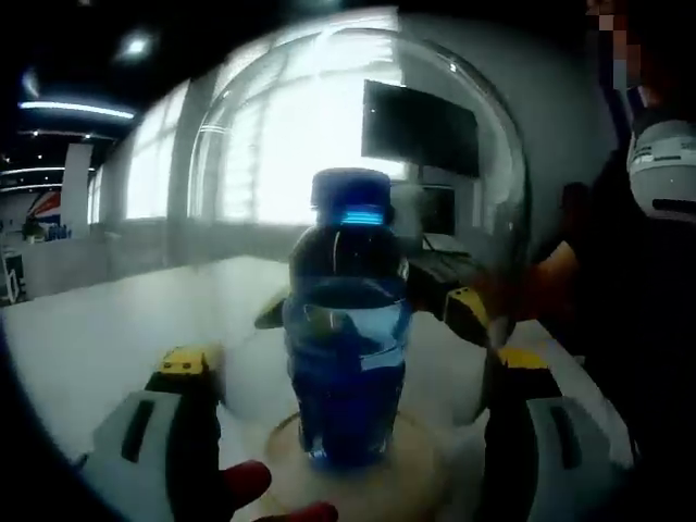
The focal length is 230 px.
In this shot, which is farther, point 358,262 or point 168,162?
point 168,162

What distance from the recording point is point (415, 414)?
7.65 inches

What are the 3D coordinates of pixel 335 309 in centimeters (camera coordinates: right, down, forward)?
(-0.8, 2.3, 9.1)

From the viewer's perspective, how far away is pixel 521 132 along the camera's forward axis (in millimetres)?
920

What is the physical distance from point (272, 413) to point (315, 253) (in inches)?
8.07

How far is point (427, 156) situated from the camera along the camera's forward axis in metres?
0.863

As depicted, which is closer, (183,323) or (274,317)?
(274,317)

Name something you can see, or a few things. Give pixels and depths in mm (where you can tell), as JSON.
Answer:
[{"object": "white table", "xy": [87, 337]}, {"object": "blue Mizone bottle", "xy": [346, 348], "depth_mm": 88}, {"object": "clear glass dome cover", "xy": [358, 163]}, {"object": "dark monitor", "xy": [419, 126], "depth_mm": 833}]

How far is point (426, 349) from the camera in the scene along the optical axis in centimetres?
34.0

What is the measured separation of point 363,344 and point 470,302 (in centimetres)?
9.2

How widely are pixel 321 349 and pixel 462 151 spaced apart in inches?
42.14

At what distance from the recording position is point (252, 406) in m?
0.192

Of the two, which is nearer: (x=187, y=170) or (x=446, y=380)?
(x=446, y=380)

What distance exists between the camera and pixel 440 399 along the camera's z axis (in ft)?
0.717

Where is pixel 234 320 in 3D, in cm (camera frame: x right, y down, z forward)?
(-24.4, 13.6, 40.7)

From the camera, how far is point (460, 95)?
3.386ft

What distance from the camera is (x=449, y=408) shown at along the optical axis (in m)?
0.201
